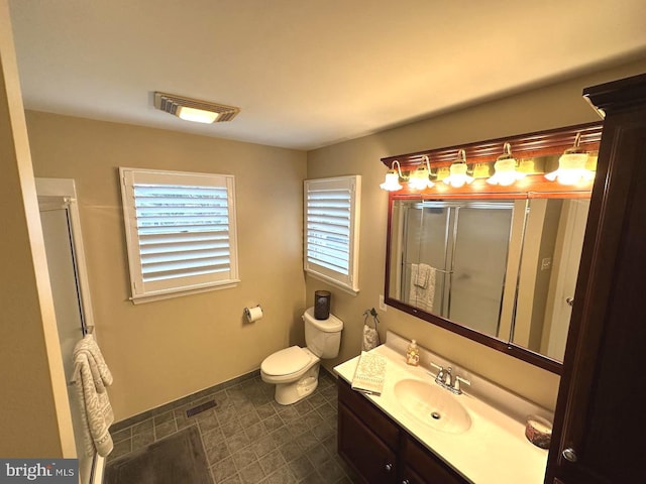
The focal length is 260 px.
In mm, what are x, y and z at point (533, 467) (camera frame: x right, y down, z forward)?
(853, 915, 1039)

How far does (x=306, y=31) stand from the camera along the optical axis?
824 mm

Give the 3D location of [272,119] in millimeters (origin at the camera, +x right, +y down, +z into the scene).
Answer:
(-337, -810, 1692)

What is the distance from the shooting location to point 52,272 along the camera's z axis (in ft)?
3.65

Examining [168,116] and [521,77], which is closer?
[521,77]

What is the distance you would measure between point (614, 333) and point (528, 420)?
0.84 meters

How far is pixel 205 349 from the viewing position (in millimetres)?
2369

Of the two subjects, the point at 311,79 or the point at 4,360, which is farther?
the point at 311,79

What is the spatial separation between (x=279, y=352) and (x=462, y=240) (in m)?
1.92

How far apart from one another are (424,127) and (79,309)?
2.46 metres

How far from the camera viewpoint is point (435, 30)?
2.64 ft

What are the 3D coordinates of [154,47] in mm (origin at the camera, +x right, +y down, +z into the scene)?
(-604, -698, 921)

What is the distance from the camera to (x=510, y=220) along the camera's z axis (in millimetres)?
1287

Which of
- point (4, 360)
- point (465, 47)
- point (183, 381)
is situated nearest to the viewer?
point (4, 360)

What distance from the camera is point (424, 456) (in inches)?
45.6

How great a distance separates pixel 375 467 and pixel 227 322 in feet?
5.41

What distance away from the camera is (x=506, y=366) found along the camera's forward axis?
1.33 metres

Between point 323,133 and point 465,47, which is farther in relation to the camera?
point 323,133

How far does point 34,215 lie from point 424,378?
1.88 metres

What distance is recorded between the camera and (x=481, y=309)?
1412 mm

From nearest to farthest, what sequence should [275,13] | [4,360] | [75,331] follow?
[4,360], [275,13], [75,331]

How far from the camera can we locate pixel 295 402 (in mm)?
2350

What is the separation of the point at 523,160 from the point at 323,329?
6.17ft
